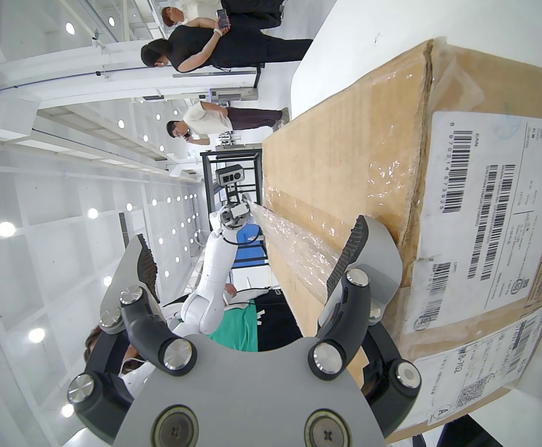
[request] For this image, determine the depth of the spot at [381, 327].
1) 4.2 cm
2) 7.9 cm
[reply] 2) 7.9 cm
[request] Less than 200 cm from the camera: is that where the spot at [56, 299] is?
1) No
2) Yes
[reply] 1) No
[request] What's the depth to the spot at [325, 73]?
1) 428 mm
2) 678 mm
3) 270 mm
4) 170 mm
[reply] 1) 428 mm
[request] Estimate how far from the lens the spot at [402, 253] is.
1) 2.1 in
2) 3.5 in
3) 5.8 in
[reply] 2) 3.5 in
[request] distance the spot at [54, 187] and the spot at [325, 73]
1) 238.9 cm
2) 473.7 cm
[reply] 2) 473.7 cm
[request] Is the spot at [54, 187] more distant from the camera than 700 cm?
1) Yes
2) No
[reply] 2) No
